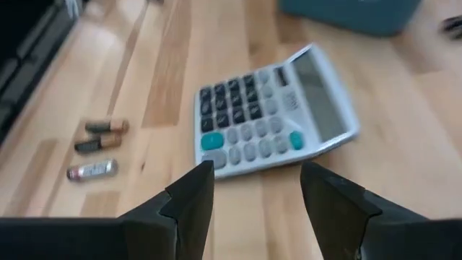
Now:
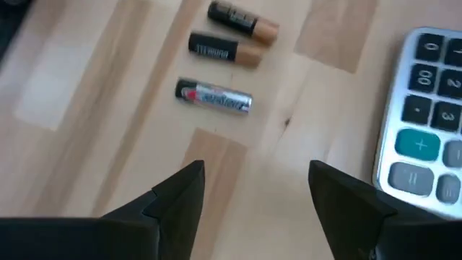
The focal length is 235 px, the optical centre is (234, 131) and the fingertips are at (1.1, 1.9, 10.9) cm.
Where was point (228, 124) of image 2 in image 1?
[106, 183]
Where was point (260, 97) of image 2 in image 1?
[124, 160]
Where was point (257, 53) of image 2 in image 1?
[117, 137]
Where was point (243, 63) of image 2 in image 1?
[111, 146]
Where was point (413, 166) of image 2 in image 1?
[213, 153]
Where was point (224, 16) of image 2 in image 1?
[93, 128]
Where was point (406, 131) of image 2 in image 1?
[204, 136]
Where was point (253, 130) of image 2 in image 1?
[122, 180]
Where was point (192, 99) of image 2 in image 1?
[78, 177]
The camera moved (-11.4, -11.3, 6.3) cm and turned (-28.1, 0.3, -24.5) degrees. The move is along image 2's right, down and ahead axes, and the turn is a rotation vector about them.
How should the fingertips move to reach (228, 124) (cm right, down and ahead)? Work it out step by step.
Match in image 1: (106, 183)
Lens distortion: small
With the camera's turn undone = (106, 183) rotated by (28.1, -0.3, 24.5) degrees = (110, 5)
Shift in y = 5 - 124 = -119 px
Pixels from centre = 5 - 131 = -126 px
Depth = (focal length · move down - pixels from centre · move ahead) / shift = (235 · (-11.3) - (-126) · 6.3) / (-119) = (-2655.5 - (-793.8)) / (-119) = -1861.7 / (-119) = 15.6 cm
Right of the camera = (x - centre x) · depth / focal length = (228 - 234) · 15.6 / 235 = -0.4 cm
Down from the camera = (y - centre y) · depth / focal length = (124 - 131) · 15.6 / 235 = -0.5 cm
From the fingertips = (right, down, depth) - fingertips = (-0.4, -0.5, 15.6) - (1.1, 1.9, 10.9) = (-1.5, -2.4, 4.7) cm
Is that point where the fingertips would close? no
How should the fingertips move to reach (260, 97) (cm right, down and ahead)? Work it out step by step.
Match in image 1: (124, 160)
Lens distortion: small
With the camera's turn undone = (124, 160) rotated by (28.1, -0.3, 24.5) degrees = (134, -13)
Shift in x = 134 - 260 = -126 px
Pixels from centre = 134 - 234 = -100 px
Depth = (focal length · move right - pixels from centre · move ahead) / shift = (235 · (-11.4) - (-100) · 6.3) / (-126) = (-2679 - (-630)) / (-126) = -2049 / (-126) = 16.3 cm
Right of the camera = (x - centre x) · depth / focal length = (260 - 234) · 16.3 / 235 = 1.8 cm
Down from the camera = (y - centre y) · depth / focal length = (97 - 131) · 16.3 / 235 = -2.4 cm
From the fingertips = (right, down, depth) - fingertips = (1.8, -2.4, 16.3) - (1.1, 1.9, 10.9) = (0.7, -4.3, 5.4) cm
Is that point where the fingertips would close? no
